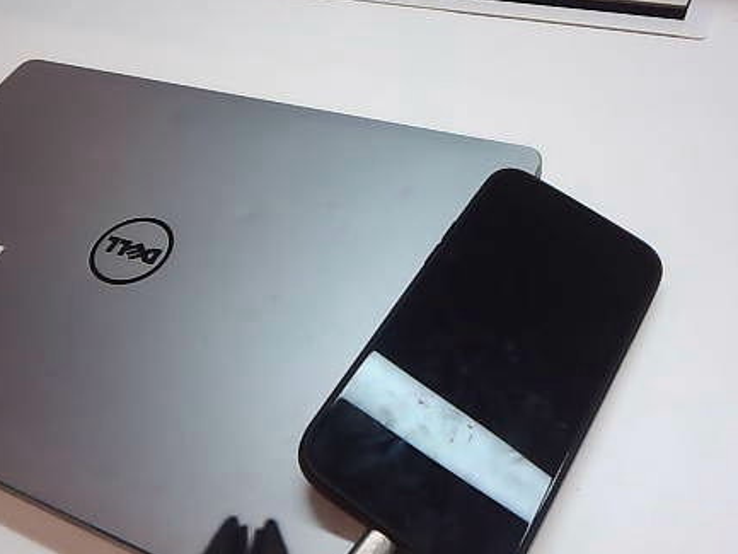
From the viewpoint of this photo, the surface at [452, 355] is 0.287 m away.
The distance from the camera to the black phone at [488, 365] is 0.285 m.
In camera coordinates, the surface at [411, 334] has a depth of 0.290 m.
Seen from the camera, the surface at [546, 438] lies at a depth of 0.269 m.
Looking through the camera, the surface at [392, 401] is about 0.276 m away.
